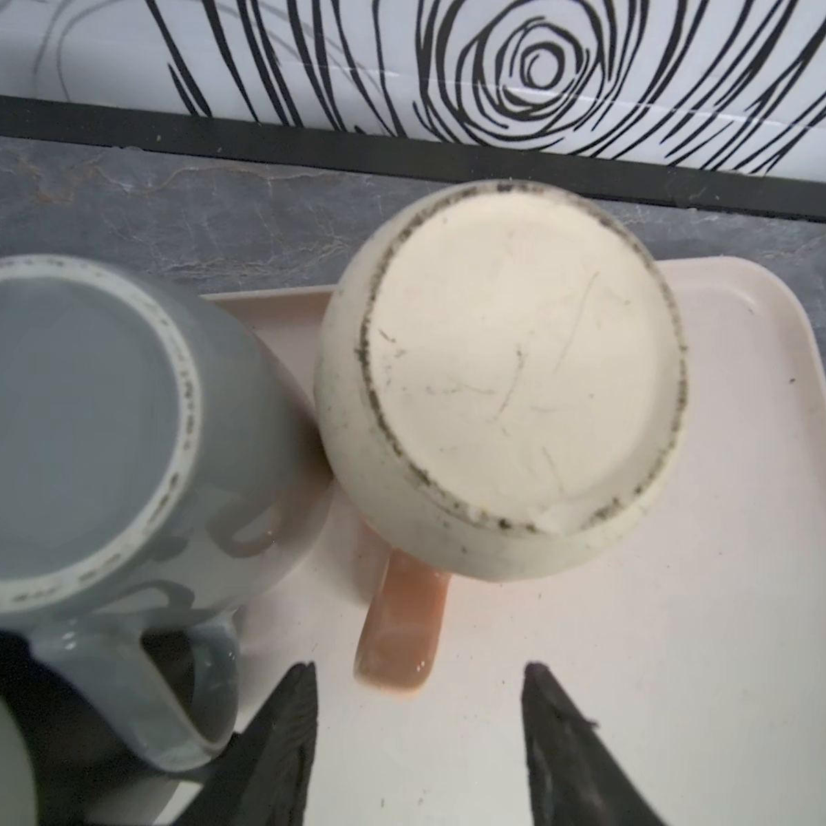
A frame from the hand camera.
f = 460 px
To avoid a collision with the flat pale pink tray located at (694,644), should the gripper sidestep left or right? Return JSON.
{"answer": "left"}
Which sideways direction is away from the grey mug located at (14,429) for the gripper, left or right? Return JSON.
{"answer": "right"}
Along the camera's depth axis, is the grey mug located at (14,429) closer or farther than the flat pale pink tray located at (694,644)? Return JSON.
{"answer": "closer"}
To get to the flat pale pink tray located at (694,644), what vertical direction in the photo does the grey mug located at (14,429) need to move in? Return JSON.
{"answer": "down"}
